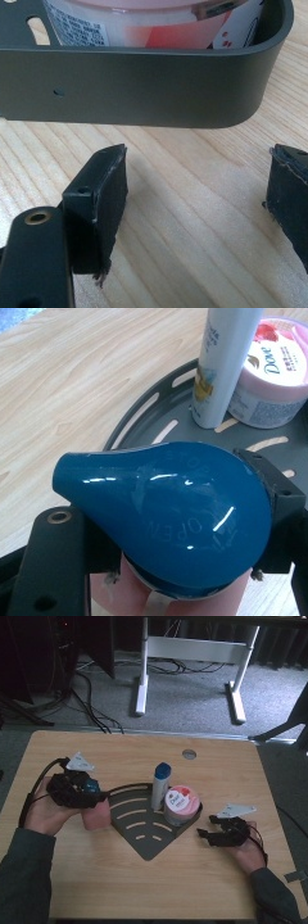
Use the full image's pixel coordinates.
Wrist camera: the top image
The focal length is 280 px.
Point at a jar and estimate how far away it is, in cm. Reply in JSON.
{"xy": [155, 19], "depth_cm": 8.5}
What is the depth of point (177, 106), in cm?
11.3
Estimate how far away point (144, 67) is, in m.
0.096
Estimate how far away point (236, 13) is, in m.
0.094
